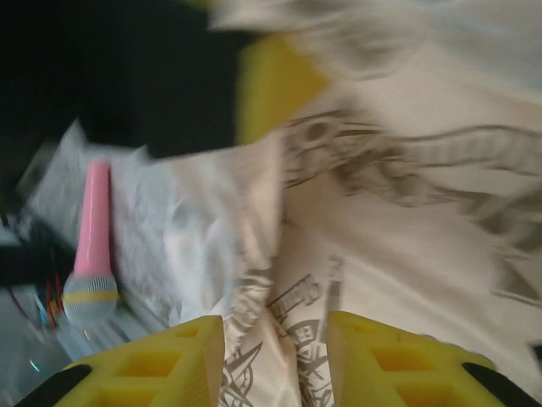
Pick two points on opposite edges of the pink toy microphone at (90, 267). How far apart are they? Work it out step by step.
Physical size ≈ 17.7 cm
Endpoints: (90, 163), (90, 325)
Size in the image = 325 − 163 = 162 px
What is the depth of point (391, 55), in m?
0.195
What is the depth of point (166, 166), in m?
0.321
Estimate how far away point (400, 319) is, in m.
0.182
